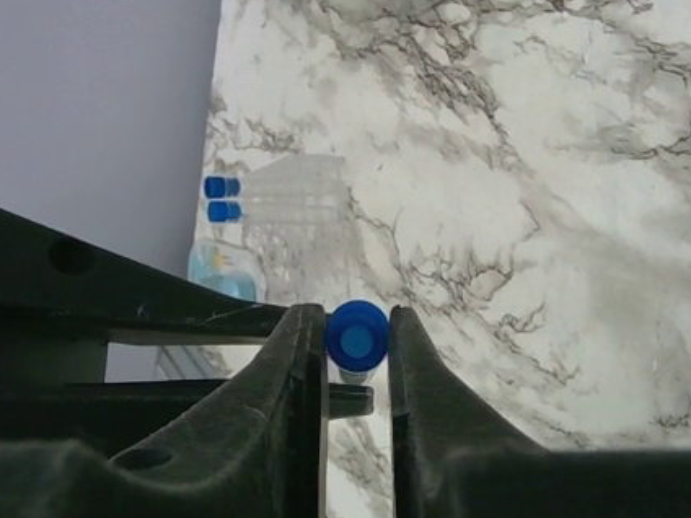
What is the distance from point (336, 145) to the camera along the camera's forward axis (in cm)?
45.8

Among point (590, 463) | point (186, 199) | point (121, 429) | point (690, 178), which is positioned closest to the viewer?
point (590, 463)

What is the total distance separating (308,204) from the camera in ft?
1.592

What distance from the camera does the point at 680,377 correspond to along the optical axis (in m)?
0.259

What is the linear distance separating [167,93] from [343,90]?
0.908 feet

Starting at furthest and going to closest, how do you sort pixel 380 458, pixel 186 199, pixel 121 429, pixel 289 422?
pixel 186 199
pixel 380 458
pixel 121 429
pixel 289 422

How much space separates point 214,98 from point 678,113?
1.487 ft

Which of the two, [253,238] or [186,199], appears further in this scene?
[186,199]

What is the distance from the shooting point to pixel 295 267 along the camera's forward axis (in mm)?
508

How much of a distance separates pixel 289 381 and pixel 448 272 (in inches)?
10.83

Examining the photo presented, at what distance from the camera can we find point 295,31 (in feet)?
1.632

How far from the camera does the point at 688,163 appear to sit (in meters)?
0.251

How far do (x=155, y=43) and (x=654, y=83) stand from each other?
1.626 feet

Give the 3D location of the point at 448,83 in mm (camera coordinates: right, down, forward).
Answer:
(54, -91, 362)

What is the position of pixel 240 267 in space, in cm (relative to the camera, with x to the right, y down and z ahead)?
(-8.6, 0.7, 58.9)

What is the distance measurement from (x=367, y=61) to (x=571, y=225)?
7.28 inches

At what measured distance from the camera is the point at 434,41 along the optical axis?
0.371 m

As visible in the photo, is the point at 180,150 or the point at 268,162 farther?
the point at 180,150

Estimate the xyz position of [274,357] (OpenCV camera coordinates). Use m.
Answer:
(-0.011, 0.015, 0.111)

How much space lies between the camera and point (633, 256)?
274 millimetres

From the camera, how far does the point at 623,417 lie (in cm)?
28.1

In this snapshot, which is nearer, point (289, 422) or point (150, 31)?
point (289, 422)

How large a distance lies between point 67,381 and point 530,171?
0.219 metres
